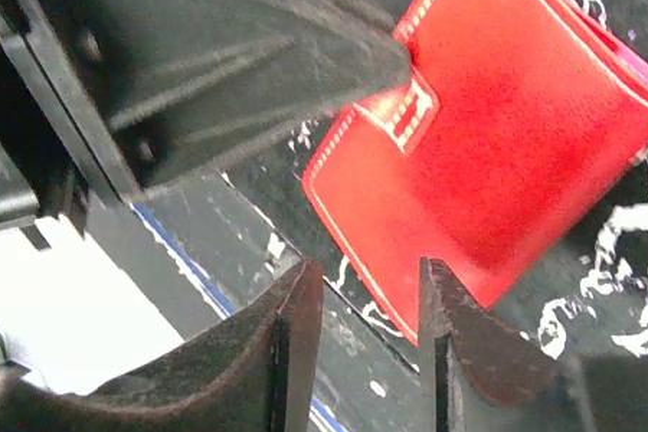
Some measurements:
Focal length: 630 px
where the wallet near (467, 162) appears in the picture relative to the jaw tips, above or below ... above
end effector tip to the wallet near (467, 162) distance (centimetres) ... 4.1
